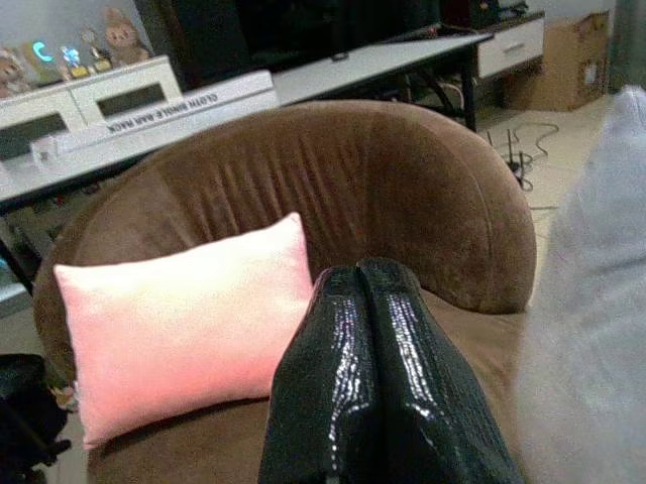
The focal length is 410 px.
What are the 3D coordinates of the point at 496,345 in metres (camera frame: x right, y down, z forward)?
(0.274, 0.169, 0.654)

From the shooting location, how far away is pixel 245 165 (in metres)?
0.860

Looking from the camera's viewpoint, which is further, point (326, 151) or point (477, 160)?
point (326, 151)

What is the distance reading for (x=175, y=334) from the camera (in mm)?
595

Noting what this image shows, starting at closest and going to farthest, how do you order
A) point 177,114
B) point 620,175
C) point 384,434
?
point 384,434
point 620,175
point 177,114

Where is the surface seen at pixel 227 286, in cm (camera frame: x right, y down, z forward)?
(-14.5, 7.1, 62.2)

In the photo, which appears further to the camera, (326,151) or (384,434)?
(326,151)

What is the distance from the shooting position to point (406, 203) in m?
0.763

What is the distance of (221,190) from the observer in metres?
0.851

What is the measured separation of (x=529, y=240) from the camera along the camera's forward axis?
643mm

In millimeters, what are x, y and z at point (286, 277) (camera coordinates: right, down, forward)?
(-59, 59, 636)

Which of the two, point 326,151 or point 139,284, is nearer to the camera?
point 139,284

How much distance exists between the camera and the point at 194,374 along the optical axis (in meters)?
0.587

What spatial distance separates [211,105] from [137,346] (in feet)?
2.910

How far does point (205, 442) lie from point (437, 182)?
1.795 feet

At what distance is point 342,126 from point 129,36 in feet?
4.124

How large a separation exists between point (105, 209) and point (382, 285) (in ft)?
2.699

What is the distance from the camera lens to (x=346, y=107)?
34.07 inches

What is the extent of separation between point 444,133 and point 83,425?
2.450 feet

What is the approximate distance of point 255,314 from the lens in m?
0.609

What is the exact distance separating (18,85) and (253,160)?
1.199m

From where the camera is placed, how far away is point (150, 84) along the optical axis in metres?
1.466

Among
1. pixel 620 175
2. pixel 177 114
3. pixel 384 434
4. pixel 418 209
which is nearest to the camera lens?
pixel 384 434
